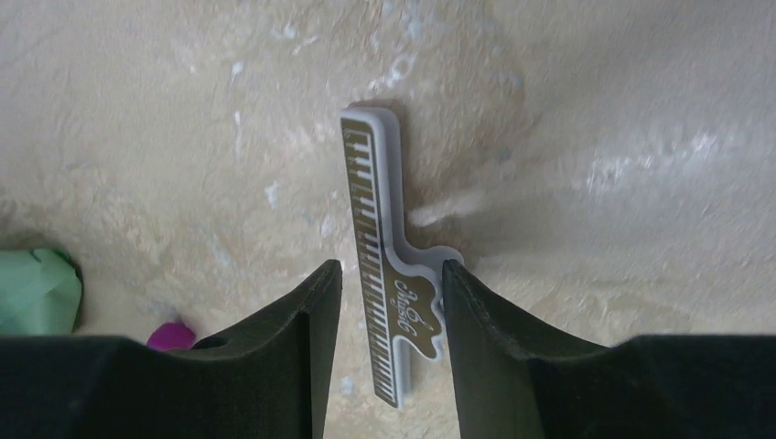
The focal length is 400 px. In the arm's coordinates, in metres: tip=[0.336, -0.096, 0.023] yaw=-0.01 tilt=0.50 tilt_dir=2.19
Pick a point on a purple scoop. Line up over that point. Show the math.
Purple scoop: at (173, 336)
Spot straight below the gripper: (392, 264)
Error right in the picture ≈ -0.139 m
Error up in the picture ≈ -0.083 m
Picture right, in the arm's axes = (cos(yaw), sin(yaw)) = (cos(-0.01), sin(-0.01)) = (1.000, -0.010)
Picture up, in the arm's axes = (-sin(yaw), cos(yaw)) = (0.010, 1.000)
Move = error right · picture right + error up · picture up = -0.139 · (1.000, -0.010) + (-0.083) · (0.010, 1.000) = (-0.140, -0.082) m
New position = tip + move = (0.336, -0.096) + (-0.140, -0.082) = (0.196, -0.178) m
Length of the move = √((-0.140)² + (-0.082)²) = 0.162 m
Lined up already (within 0.02 m)? 0.162 ≥ 0.02, so no
